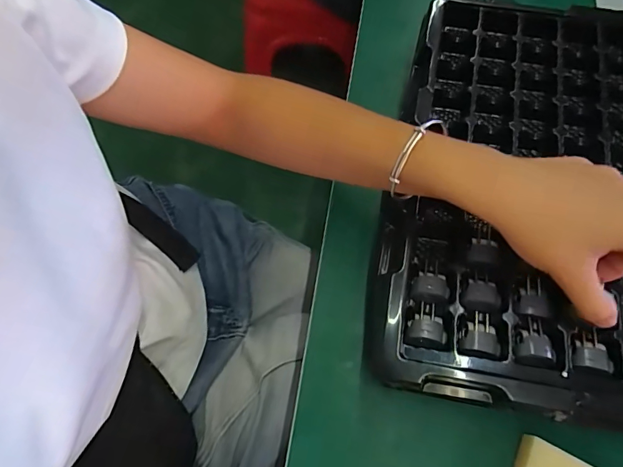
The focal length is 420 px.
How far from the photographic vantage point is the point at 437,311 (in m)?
0.31

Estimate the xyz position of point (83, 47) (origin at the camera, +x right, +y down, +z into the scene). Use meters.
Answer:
(-0.133, -0.110, 0.258)

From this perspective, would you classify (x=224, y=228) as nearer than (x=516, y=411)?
No

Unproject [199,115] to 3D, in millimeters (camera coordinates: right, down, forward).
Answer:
(-87, -93, 337)

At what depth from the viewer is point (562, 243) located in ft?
0.79

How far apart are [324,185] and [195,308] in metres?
0.65

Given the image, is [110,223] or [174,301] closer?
[110,223]

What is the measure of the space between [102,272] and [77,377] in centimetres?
6.3

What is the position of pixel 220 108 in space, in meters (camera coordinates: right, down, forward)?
(-0.070, -0.098, 0.335)

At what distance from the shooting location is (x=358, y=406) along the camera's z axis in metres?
0.35

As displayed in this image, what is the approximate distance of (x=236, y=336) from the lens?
48.4 cm

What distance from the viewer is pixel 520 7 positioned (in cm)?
37.7

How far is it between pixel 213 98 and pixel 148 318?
8.34 inches

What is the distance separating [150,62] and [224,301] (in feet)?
0.93

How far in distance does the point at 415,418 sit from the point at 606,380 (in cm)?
14.1

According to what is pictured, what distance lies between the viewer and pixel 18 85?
0.23m

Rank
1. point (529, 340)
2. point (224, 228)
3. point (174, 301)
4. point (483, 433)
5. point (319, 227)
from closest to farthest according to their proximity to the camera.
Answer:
1. point (529, 340)
2. point (483, 433)
3. point (174, 301)
4. point (224, 228)
5. point (319, 227)

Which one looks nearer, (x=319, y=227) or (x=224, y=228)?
(x=224, y=228)

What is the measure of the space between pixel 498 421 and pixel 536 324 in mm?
93

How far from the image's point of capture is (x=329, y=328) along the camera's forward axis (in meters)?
0.37

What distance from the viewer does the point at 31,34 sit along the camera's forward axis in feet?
0.75

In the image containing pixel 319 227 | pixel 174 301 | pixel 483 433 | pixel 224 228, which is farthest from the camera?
pixel 319 227

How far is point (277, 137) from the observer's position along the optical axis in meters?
0.33
